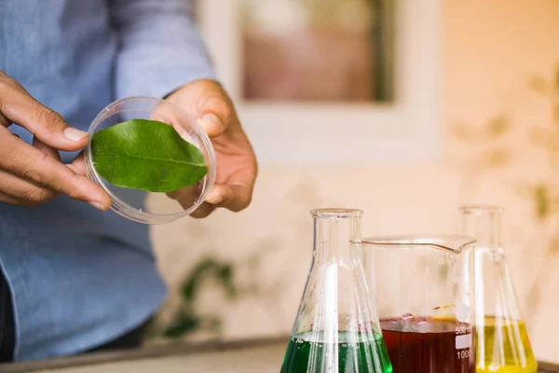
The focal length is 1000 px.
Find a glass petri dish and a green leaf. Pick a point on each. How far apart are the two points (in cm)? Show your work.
Glass petri dish: at (137, 197), depth: about 73.2 cm
Green leaf: at (146, 157), depth: about 69.9 cm
Difference in the image plane: about 3.0 cm
Depth difference = 73.2 - 69.9 = 3.3 cm
Straight-line distance = sqrt(difference in the image plane^2 + depth difference^2) = sqrt(3.0^2 + 3.3^2) = 4.5 cm
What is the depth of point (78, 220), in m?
0.884
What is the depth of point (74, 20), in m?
0.890
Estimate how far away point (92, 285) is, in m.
0.909
